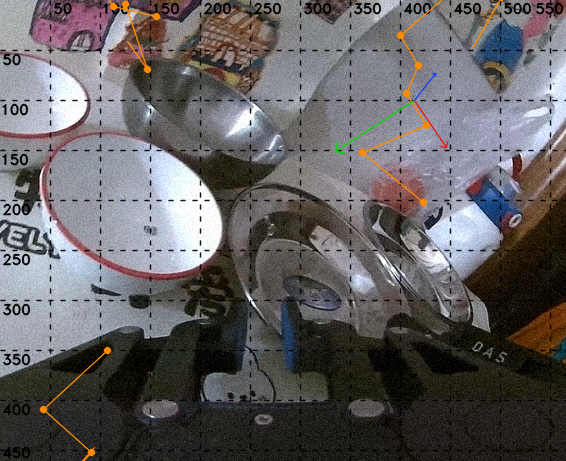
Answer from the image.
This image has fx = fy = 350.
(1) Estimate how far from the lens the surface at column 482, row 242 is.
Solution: The camera is 40.1 cm from the surface at column 482, row 242.
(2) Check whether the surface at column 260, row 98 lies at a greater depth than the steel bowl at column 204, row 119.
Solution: Yes
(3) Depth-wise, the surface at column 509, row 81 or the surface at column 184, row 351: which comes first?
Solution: The surface at column 184, row 351 is nearer the lens.
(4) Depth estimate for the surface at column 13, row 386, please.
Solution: It's about 5.2 cm away.
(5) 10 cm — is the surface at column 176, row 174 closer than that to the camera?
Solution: No
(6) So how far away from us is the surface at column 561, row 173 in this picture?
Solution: Approximately 40.0 cm.
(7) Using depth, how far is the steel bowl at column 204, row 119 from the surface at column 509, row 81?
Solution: Roughly 44.4 cm.
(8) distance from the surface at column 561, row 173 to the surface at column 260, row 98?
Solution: I get 45.2 cm.
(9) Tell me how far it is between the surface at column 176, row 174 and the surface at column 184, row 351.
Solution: It's about 12.1 cm.
